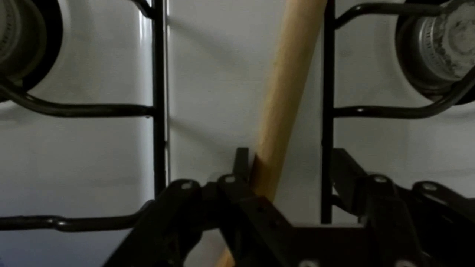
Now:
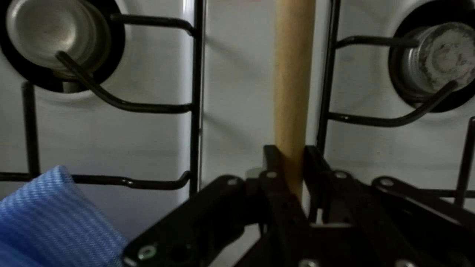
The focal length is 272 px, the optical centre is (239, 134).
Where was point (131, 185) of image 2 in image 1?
[64, 227]
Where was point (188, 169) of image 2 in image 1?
[152, 197]
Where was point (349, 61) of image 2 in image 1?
[350, 48]
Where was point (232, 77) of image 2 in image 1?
[205, 69]
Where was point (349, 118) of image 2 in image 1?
[364, 111]
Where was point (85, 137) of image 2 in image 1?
[9, 163]
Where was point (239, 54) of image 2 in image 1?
[212, 38]
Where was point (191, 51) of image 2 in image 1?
[150, 41]
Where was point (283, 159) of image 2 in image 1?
moved
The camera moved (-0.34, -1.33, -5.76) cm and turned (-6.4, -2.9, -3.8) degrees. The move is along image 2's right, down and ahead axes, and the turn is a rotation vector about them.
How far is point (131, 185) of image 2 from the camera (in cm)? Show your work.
Same point in image 1: (64, 227)
Lens distortion: small
With the camera's turn undone = (64, 227) rotated by (6.4, 2.9, 3.8) degrees = (83, 181)
Parallax in x = 83 - 131 = -48 px
Pixels from centre = 83 - 239 = -156 px
Depth = (focal length * move right - pixels from centre * move ahead) / parallax = (272 * (-0.34) - (-156) * (-5.76)) / (-48) = (-92.48 - 898.56) / (-48) = -991.04 / (-48) = 20.6 cm
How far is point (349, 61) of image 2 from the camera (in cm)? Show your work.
Same point in image 1: (350, 48)
Lens distortion: small
With the camera's turn undone = (350, 48) rotated by (6.4, 2.9, 3.8) degrees = (378, 19)
Parallax in y = 19 - 61 = -42 px
Pixels from centre = 19 - 134 = -115 px
Depth = (focal length * move down - pixels from centre * move ahead) / parallax = (272 * (-1.33) - (-115) * (-5.76)) / (-42) = (-361.76 - 662.4) / (-42) = -1024.16 / (-42) = 24.4 cm
